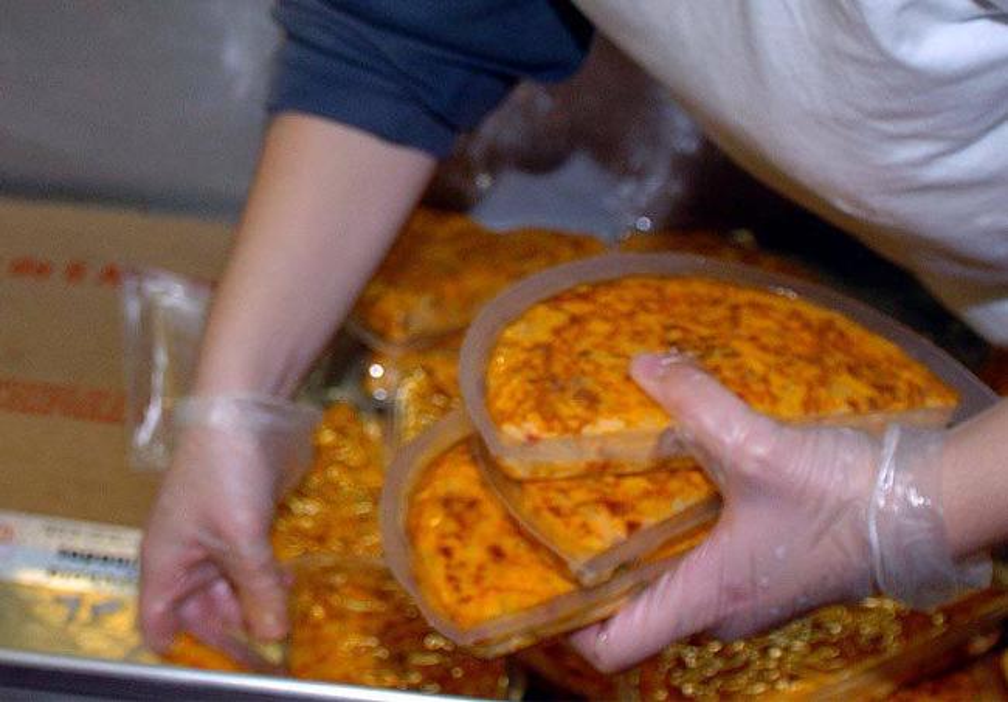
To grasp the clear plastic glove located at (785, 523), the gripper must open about 11.7 centimetres.
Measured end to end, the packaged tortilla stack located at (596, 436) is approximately 24.7 centimetres.
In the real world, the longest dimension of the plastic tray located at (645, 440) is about 23.6 centimetres.
